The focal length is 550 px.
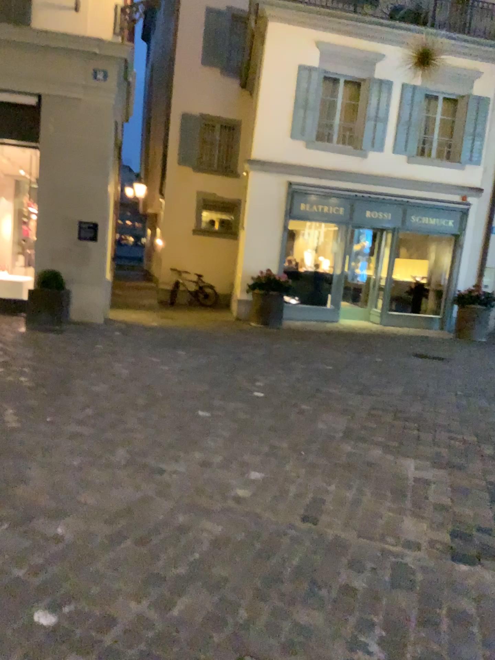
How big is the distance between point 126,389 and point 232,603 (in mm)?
2891

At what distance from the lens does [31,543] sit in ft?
7.36

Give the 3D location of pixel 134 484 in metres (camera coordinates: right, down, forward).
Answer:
(-0.60, 0.86, 2.91)

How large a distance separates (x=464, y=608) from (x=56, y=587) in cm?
154

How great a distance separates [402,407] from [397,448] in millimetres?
1115

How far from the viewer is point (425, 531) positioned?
2717 millimetres

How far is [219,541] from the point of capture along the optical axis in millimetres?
2426

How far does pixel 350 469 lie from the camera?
3.43 m

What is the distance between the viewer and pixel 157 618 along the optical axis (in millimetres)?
1869

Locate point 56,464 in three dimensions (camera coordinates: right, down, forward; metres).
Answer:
(-1.07, 0.79, 3.07)

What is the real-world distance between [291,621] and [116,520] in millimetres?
951

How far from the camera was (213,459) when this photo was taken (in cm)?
339

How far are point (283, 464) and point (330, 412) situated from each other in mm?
1261

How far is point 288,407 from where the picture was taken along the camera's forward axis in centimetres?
459

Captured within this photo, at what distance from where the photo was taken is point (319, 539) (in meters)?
2.55

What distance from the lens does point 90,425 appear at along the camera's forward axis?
3.76 m

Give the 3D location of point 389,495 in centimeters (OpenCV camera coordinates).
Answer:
(81, 98, 310)
